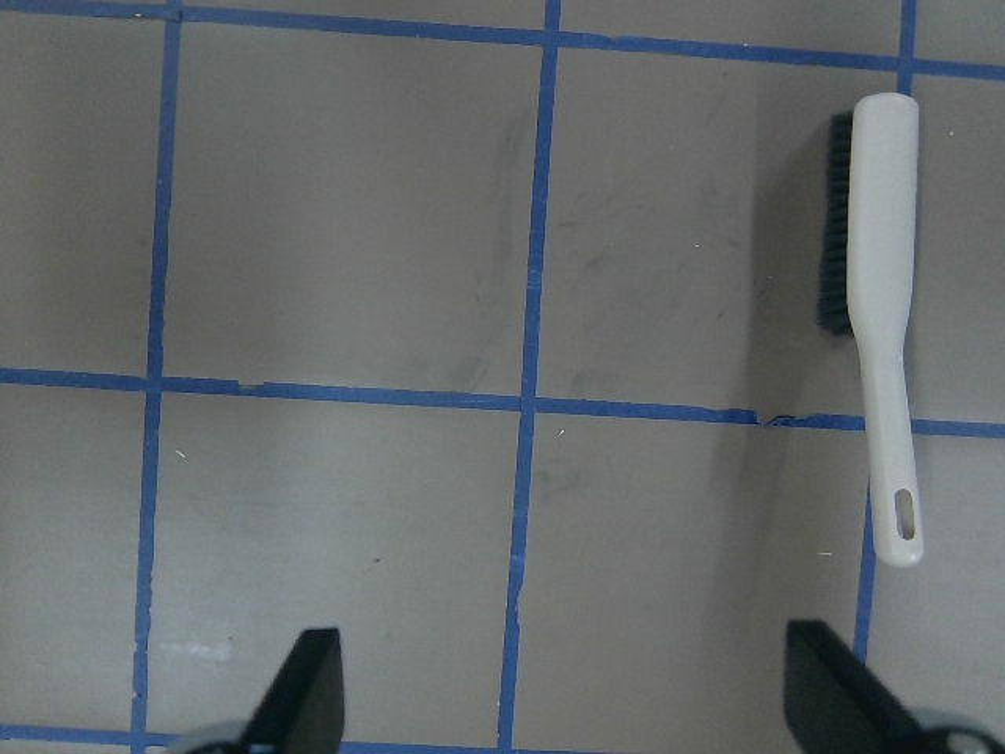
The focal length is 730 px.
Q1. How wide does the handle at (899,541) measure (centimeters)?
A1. about 2.3 centimeters

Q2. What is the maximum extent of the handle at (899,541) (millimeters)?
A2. about 124 millimeters

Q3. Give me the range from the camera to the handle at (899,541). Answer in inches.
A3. about 15.8 inches

